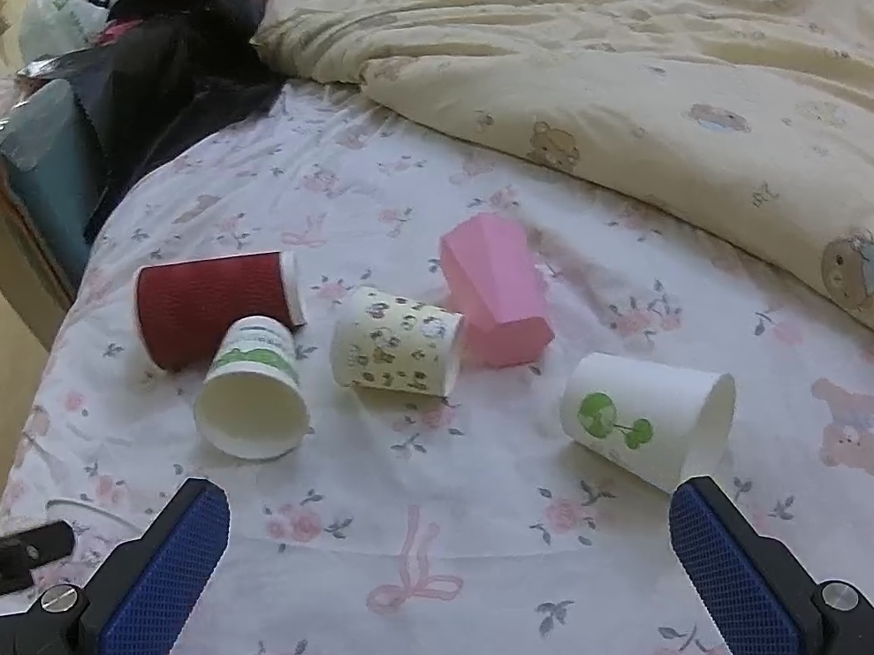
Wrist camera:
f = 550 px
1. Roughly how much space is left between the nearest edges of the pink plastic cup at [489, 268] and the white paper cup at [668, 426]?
Approx. 5.2 cm.
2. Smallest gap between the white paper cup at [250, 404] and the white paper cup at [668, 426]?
Approx. 15.0 cm.
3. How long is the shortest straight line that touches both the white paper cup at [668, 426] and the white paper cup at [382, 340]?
Approx. 6.8 cm.
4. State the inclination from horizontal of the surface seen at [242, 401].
Approx. 76°.
